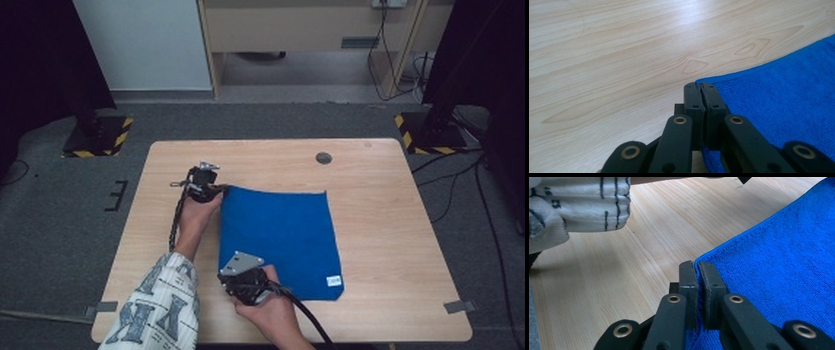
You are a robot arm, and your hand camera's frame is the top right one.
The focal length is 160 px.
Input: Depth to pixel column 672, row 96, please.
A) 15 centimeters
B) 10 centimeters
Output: A) 15 centimeters
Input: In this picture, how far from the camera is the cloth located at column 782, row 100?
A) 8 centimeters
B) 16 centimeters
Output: B) 16 centimeters
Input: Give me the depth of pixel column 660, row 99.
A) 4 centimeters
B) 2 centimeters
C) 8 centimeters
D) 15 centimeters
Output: D) 15 centimeters
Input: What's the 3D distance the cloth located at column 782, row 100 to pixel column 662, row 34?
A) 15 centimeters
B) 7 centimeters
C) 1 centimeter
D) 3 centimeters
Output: A) 15 centimeters
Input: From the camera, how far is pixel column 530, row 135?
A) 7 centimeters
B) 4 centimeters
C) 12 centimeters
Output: C) 12 centimeters
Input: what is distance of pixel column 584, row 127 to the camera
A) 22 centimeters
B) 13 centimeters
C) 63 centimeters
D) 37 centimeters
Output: B) 13 centimeters
